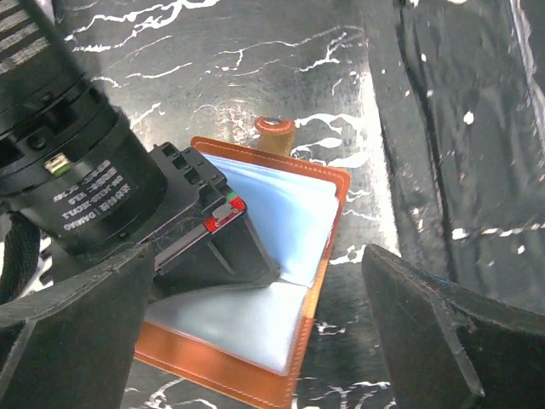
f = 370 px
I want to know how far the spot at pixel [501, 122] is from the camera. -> Relative to the camera, the spot at pixel [501, 122] sits at a depth of 245 mm.
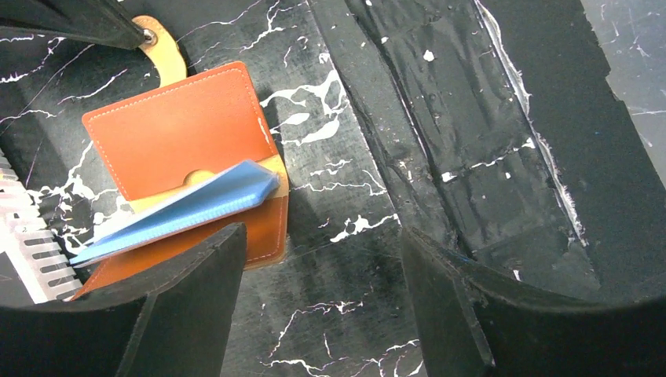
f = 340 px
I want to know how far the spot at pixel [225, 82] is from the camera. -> Relative to the camera, the spot at pixel [225, 82] sits at a depth of 195 mm.
